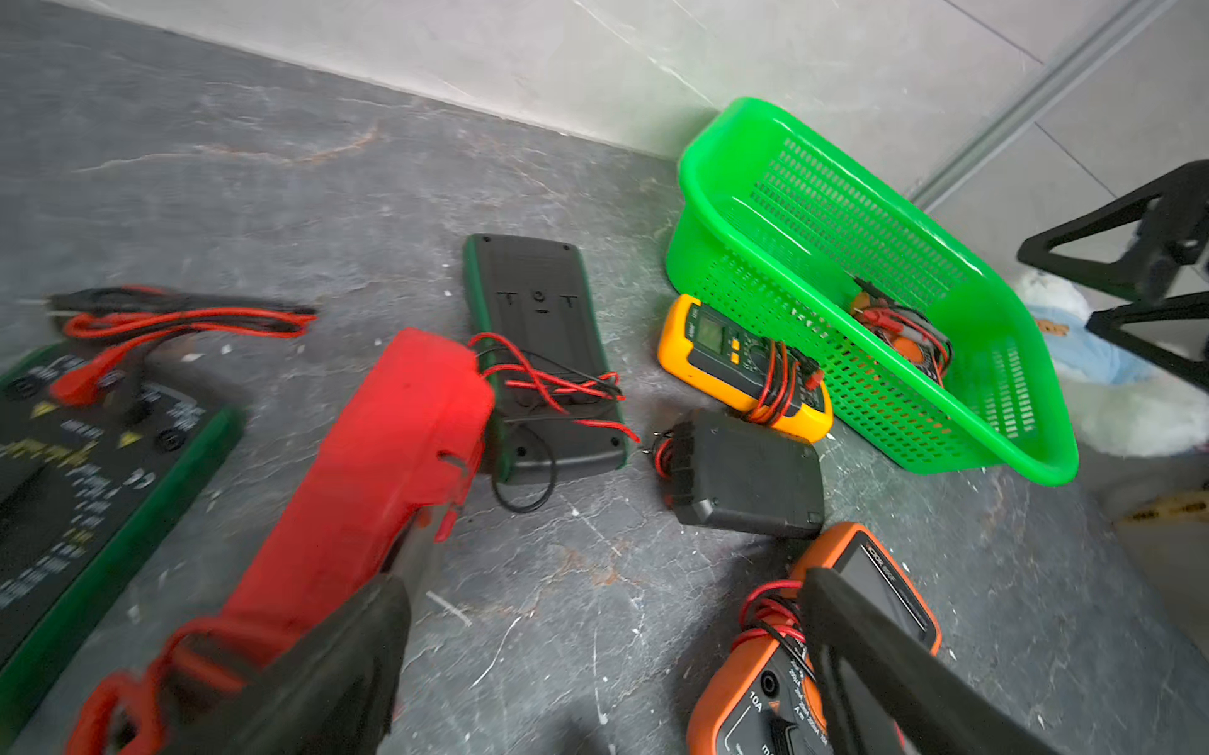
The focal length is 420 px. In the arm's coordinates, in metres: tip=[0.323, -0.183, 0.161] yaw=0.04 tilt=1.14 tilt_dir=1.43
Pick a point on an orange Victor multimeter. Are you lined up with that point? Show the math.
Orange Victor multimeter: at (757, 714)
Where the gripper would land, going straight down: (493, 652)
Gap right in the picture ≈ 0.124 m
Gap up in the picture ≈ -0.024 m
Picture right, in the arm's axes = (cos(yaw), sin(yaw)) = (cos(0.04), sin(0.04)) = (0.999, 0.040)
Picture up, in the arm's axes = (-sin(yaw), cos(yaw)) = (-0.040, 0.999)
Move = gap right × picture right + gap up × picture up = 0.124 × (0.999, 0.040) + (-0.024) × (-0.040, 0.999) = (0.125, -0.019) m
Target = tip + move = (0.323, -0.183) + (0.125, -0.019) = (0.448, -0.202) m
Distance to move = √(0.125² + (-0.019)²) = 0.126 m
Lined up (within 0.02 m)? 0.126 ≥ 0.02, so no
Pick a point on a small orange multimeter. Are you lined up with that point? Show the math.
Small orange multimeter: at (749, 370)
Where the gripper would land, going straight down: (493, 652)
Gap right in the picture ≈ 0.154 m
Gap up in the picture ≈ 0.163 m
Picture right, in the arm's axes = (cos(yaw), sin(yaw)) = (cos(0.04), sin(0.04)) = (0.999, 0.040)
Picture up, in the arm's axes = (-sin(yaw), cos(yaw)) = (-0.040, 0.999)
Move = gap right × picture right + gap up × picture up = 0.154 × (0.999, 0.040) + 0.163 × (-0.040, 0.999) = (0.147, 0.169) m
Target = tip + move = (0.323, -0.183) + (0.147, 0.169) = (0.470, -0.014) m
Distance to move = √(0.147² + 0.169²) = 0.224 m
Lined up (within 0.02 m)? 0.224 ≥ 0.02, so no
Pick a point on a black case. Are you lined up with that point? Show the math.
Black case: at (745, 473)
Where the gripper would land, going straight down: (493, 652)
Gap right in the picture ≈ 0.134 m
Gap up in the picture ≈ 0.087 m
Picture right, in the arm's axes = (cos(yaw), sin(yaw)) = (cos(0.04), sin(0.04)) = (0.999, 0.040)
Picture up, in the arm's axes = (-sin(yaw), cos(yaw)) = (-0.040, 0.999)
Move = gap right × picture right + gap up × picture up = 0.134 × (0.999, 0.040) + 0.087 × (-0.040, 0.999) = (0.130, 0.092) m
Target = tip + move = (0.323, -0.183) + (0.130, 0.092) = (0.453, -0.091) m
Distance to move = √(0.130² + 0.092²) = 0.159 m
Lined up (within 0.02 m)? 0.159 ≥ 0.02, so no
